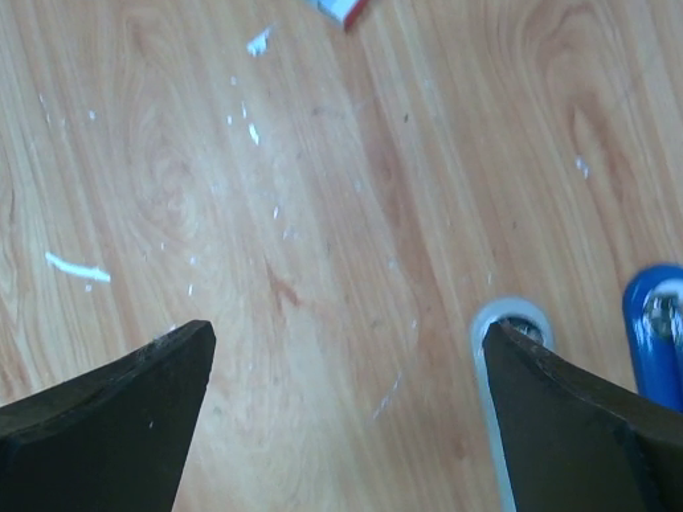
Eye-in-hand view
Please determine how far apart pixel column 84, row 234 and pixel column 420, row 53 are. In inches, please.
about 7.1 inches
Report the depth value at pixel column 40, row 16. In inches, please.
about 10.0 inches
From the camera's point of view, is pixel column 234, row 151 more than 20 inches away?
no
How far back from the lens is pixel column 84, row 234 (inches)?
about 10.0 inches
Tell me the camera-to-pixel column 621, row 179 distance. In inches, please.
about 9.0 inches
